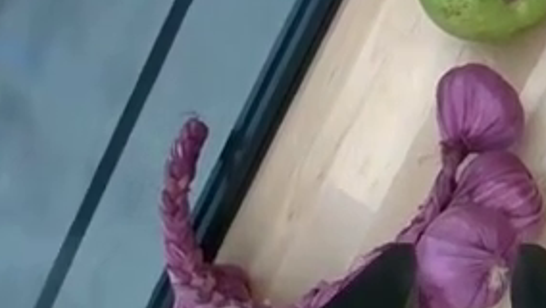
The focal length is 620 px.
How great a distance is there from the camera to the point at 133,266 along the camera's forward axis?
190.4 cm

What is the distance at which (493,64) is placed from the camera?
1.145ft

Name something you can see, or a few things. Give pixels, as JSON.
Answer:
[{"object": "purple string", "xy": [466, 197]}]

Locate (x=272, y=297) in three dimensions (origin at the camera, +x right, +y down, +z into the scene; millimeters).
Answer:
(1, 94, 416)

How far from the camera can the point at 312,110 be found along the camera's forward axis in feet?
1.40

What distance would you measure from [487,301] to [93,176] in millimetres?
1965

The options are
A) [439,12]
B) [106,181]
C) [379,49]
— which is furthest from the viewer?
[106,181]

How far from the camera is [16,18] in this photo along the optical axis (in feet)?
8.67

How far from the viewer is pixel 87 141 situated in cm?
217.5

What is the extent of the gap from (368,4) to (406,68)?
58 mm

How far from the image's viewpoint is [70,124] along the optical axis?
2.26 m

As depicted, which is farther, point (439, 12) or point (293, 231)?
point (293, 231)

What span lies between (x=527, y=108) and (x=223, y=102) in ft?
4.94

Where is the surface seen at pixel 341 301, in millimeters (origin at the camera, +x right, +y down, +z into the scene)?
(9, 19, 82)

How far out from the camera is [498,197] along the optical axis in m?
0.28

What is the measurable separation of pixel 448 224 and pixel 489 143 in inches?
2.44

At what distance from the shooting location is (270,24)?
175.9cm

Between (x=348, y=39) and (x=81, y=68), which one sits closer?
(x=348, y=39)
